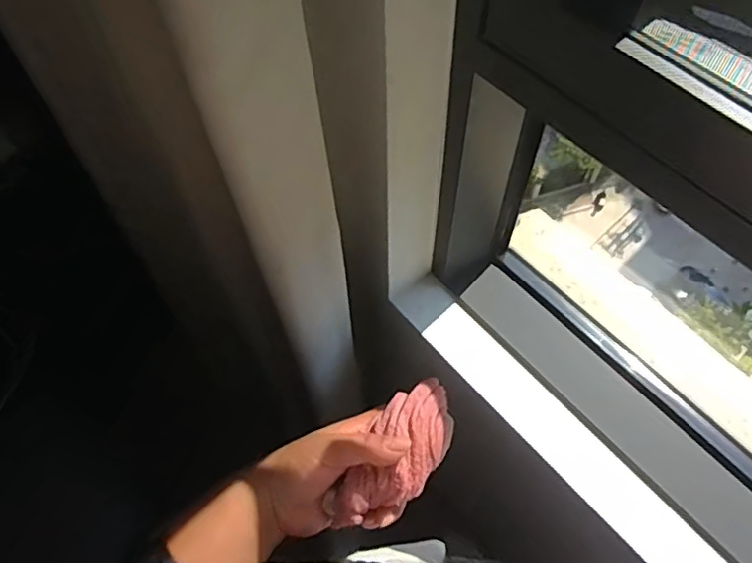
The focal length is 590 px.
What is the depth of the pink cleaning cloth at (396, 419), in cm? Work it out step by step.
Opposite edges: (436, 378), (336, 528)
Actual size ≈ 12.3 cm
Apparent size = √((436 - 336)² + (528 - 378)²) = 180 px
Depth = focal length · actual size / apparent size = 590 · 12.3 / 180 = 40.3 cm
